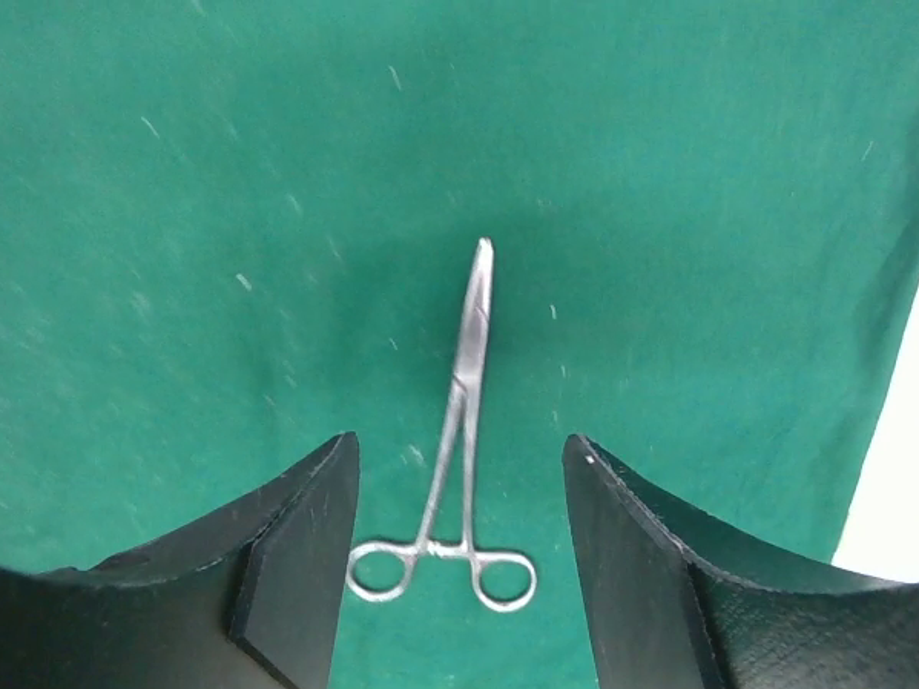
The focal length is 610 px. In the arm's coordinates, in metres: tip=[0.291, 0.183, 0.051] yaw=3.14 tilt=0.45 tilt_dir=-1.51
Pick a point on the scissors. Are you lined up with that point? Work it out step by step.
Scissors: at (462, 413)
Where the gripper would land: (465, 384)
Gap right in the image ≈ -0.001 m
Gap up in the image ≈ -0.011 m
Image right, in the arm's axes = (cos(yaw), sin(yaw)) = (cos(3.14), sin(3.14)) = (-1.000, 0.002)
Image up, in the arm's axes = (-sin(yaw), cos(yaw)) = (-0.002, -1.000)
Move = gap right × image right + gap up × image up = -0.001 × (-1.000, 0.002) + (-0.011) × (-0.002, -1.000) = (0.001, 0.011) m
Goal = tip + move = (0.291, 0.183) + (0.001, 0.011) = (0.292, 0.194) m
Length of the move = √(0.001² + 0.011²) = 0.011 m
Lined up (within 0.02 m)? 0.011 < 0.02, so yes
